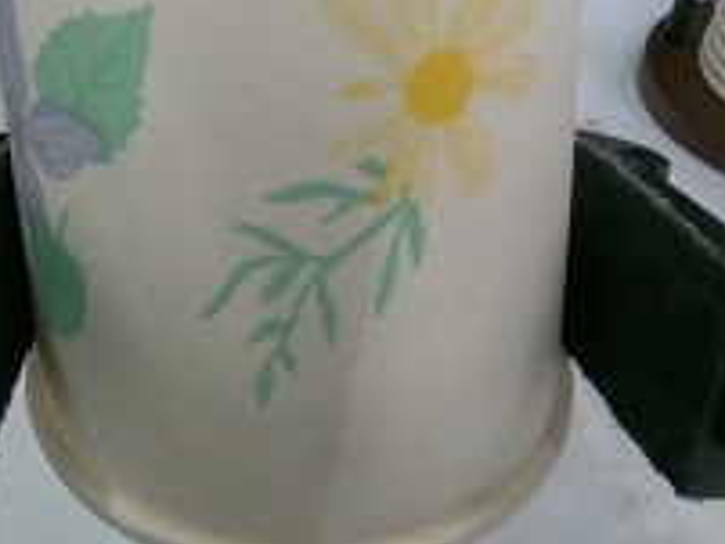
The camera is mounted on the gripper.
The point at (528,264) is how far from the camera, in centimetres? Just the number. 9.0
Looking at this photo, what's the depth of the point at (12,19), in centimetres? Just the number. 7.3
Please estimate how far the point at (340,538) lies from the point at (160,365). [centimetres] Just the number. 2.7
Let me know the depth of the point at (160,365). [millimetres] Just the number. 80
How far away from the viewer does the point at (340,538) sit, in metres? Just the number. 0.087
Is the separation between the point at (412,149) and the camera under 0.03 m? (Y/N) N
